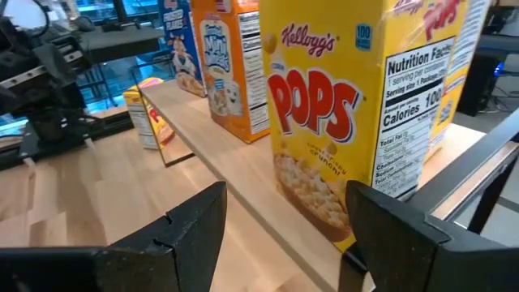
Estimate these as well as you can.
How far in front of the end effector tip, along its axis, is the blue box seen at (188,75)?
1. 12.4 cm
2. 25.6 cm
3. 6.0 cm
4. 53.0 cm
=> 2
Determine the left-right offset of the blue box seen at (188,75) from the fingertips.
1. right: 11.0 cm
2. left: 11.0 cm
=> 2
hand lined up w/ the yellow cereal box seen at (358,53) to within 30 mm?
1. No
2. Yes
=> 1
